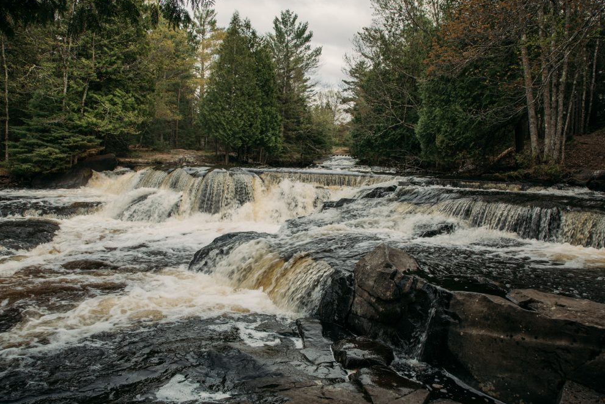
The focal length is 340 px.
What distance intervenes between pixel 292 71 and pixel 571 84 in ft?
53.3

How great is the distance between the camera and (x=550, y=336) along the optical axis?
2887 millimetres

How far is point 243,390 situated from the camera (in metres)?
2.95

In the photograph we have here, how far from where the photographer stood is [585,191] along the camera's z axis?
379 inches

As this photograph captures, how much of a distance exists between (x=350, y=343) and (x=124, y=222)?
9830mm

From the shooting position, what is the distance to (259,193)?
1289 centimetres

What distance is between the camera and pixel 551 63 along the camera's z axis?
556 cm

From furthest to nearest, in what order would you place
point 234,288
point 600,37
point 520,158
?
point 520,158 → point 600,37 → point 234,288

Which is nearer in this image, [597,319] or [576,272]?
[597,319]

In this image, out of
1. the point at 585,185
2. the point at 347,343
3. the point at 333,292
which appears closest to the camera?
the point at 347,343

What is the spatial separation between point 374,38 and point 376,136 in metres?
6.31

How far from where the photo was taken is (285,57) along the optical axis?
23.7 m

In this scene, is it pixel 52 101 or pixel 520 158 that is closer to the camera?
pixel 520 158

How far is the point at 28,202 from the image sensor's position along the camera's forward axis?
453 inches

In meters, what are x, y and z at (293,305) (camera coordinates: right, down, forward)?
(-0.12, 1.50, 4.87)

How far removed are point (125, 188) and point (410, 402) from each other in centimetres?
1493

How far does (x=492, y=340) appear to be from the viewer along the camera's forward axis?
10.2 ft

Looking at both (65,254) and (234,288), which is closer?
(234,288)

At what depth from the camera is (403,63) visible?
1949cm

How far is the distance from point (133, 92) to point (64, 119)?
395 cm

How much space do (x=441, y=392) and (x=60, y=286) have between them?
18.8 ft

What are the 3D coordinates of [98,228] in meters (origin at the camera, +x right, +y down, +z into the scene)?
(-6.06, 0.79, 10.01)

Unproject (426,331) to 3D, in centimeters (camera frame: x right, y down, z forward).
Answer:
(132, 137, 357)
